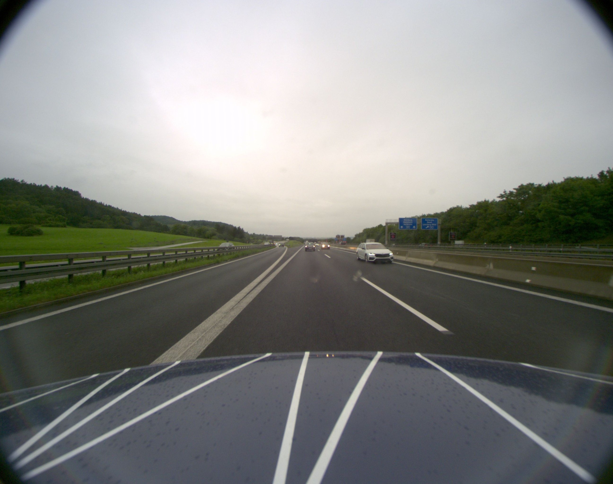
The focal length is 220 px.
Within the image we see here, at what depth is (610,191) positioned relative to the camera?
33044 millimetres

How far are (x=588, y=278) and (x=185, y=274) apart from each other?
15537 mm

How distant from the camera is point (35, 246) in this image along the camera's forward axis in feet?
158

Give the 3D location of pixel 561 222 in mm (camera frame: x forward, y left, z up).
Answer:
(34670, -40805, 3539)

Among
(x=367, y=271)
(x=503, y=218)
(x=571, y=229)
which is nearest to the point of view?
(x=367, y=271)

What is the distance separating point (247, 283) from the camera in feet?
30.3

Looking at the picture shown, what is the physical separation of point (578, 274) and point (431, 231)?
76.7m

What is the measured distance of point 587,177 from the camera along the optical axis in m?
38.3

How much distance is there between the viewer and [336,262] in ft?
55.5

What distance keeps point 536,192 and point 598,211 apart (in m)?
11.5

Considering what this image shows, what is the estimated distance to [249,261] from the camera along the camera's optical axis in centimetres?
1950

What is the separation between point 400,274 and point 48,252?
5880cm

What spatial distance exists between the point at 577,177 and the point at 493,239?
16577 mm

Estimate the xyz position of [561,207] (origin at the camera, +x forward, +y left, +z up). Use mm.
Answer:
(34711, -40872, 5998)

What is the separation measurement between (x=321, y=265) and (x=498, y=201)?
61.0 meters

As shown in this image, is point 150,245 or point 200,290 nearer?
point 200,290

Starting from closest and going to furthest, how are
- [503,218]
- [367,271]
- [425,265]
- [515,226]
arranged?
1. [367,271]
2. [425,265]
3. [515,226]
4. [503,218]

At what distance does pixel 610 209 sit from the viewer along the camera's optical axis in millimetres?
32415

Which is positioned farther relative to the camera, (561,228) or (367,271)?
(561,228)

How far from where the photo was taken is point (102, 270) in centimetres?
865

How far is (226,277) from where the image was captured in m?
10.8

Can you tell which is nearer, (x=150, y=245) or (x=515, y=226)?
(x=515, y=226)

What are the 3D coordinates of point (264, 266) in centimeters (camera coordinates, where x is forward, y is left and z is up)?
(1530, 311, -157)
